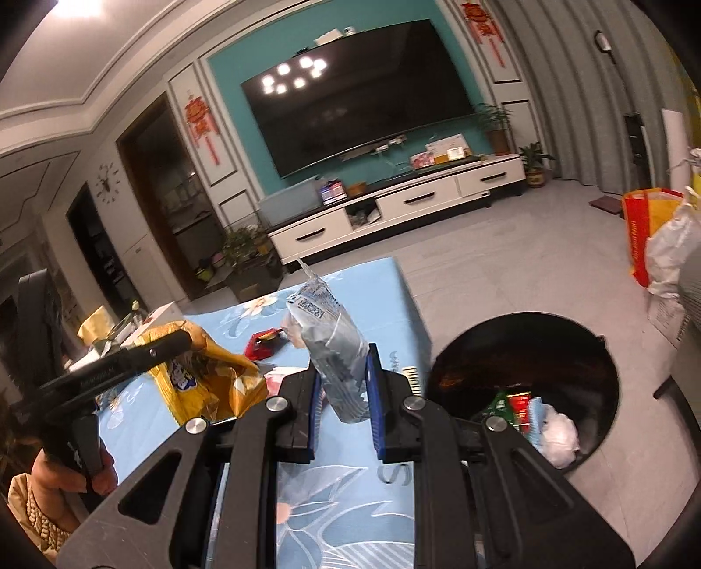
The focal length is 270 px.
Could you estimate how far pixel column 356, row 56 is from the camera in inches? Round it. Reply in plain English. Close to 59 inches.
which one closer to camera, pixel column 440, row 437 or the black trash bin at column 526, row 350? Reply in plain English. Pixel column 440, row 437 is closer.
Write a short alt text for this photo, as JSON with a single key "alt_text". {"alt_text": "A gripper holds a crumpled plastic wrapper above a blue floral tablecloth in a living room."}
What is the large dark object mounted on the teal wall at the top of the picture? A television
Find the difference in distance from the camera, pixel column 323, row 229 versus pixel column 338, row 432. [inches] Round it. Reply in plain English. It's 65 inches deeper.
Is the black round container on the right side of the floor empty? No, it has items in it.
